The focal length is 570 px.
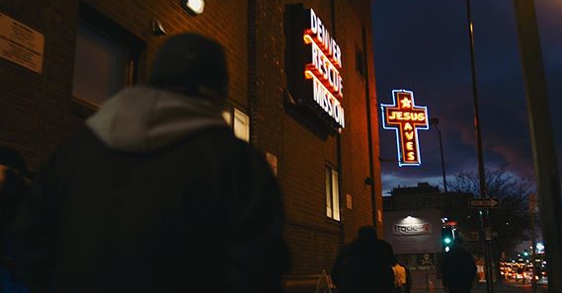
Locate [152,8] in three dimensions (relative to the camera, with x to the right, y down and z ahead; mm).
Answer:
(-1851, -1993, 8266)

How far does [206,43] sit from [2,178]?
1.77m

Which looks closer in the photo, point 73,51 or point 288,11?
point 73,51

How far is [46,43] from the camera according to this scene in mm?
6070

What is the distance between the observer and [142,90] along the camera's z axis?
2.00 m

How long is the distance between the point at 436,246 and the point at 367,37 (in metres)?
10.6

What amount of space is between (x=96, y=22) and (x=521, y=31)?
206 inches

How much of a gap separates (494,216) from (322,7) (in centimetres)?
4245

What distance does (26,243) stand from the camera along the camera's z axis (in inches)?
81.6

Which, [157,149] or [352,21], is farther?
[352,21]

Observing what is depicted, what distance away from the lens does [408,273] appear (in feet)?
52.7

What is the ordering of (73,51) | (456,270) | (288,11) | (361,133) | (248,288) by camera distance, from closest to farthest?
1. (248,288)
2. (73,51)
3. (456,270)
4. (288,11)
5. (361,133)

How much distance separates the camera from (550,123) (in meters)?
6.67

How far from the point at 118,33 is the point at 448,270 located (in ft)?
24.9

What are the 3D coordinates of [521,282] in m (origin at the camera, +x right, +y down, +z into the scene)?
(23.05, 13.05, 55.34)

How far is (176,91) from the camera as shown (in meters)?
2.00

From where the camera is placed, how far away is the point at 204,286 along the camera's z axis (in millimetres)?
1781

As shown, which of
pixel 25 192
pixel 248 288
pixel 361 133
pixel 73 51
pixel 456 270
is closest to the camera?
pixel 248 288

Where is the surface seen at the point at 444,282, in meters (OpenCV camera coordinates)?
(3.19, 2.65, 11.22)

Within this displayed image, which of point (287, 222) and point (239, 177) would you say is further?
point (287, 222)

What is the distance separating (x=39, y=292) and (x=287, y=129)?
1038cm

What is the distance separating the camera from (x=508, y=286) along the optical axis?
1697 inches

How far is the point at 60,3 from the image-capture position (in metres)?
6.37
